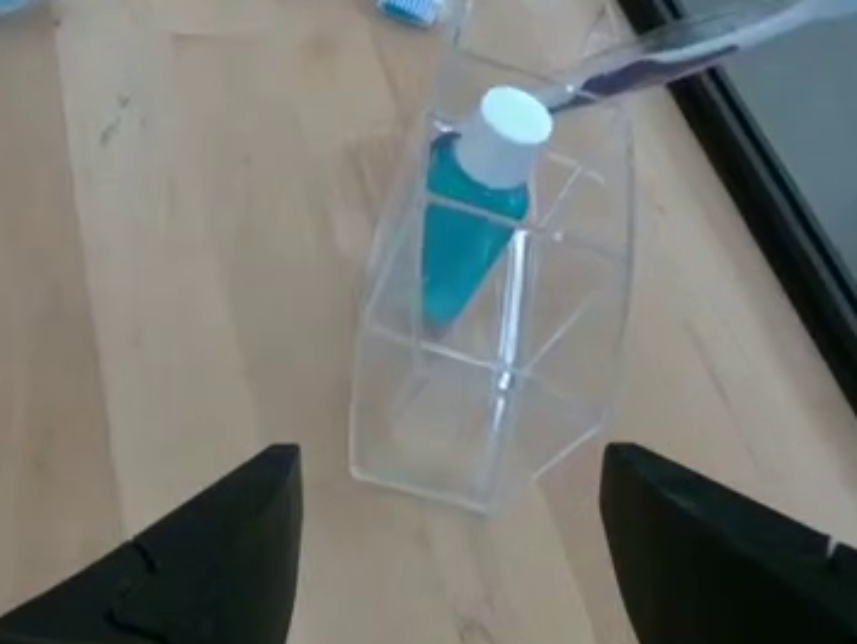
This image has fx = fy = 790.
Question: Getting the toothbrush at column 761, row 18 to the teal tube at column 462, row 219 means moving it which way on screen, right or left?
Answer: left

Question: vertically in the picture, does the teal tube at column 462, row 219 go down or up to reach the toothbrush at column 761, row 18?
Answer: up

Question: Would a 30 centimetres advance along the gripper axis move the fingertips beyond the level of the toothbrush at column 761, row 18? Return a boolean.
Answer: true

